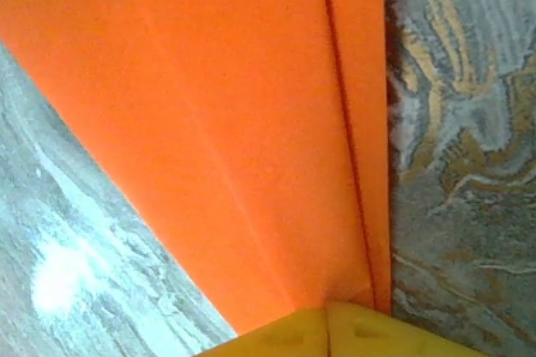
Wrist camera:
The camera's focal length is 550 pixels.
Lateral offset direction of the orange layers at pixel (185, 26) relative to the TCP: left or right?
My answer: left.

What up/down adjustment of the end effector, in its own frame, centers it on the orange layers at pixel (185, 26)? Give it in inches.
Move the gripper 2.0 inches up.

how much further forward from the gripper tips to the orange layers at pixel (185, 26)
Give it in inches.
0.4 inches along the approach axis.

